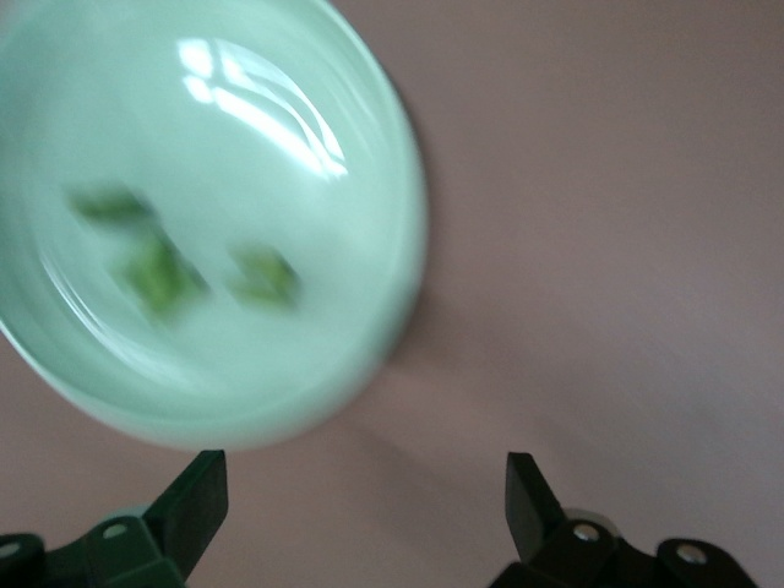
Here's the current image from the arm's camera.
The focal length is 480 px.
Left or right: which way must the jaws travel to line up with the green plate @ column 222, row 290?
left

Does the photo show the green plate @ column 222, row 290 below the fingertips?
no

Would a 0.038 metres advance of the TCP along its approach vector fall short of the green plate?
yes

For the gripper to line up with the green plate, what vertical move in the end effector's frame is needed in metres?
0.061 up

